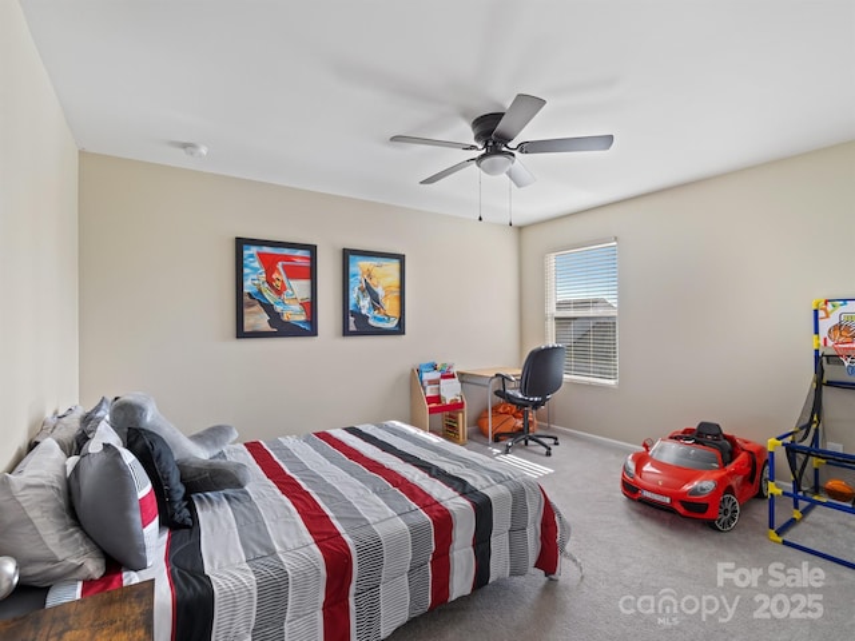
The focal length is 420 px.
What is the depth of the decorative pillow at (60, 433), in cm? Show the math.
Endpoints: (78, 404), (65, 454)
Actual span ≈ 23.3 cm
Span in the image = sqrt((78 - 65)^2 + (454 - 404)^2) = 52 px
Distance = focal length * actual span / span in the image = 420 * 23.3 / 52 = 188.2 cm
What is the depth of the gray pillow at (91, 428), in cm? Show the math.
Endpoints: (111, 400), (75, 443)
Actual span ≈ 27.0 cm
Span in the image = sqrt((111 - 75)^2 + (443 - 400)^2) = 56 px
Distance = focal length * actual span / span in the image = 420 * 27.0 / 56 = 202.5 cm
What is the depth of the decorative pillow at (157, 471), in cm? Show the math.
Endpoints: (140, 427), (184, 529)
Actual span ≈ 43.8 cm
Span in the image = sqrt((184 - 140)^2 + (529 - 427)^2) = 111 px
Distance = focal length * actual span / span in the image = 420 * 43.8 / 111 = 165.7 cm
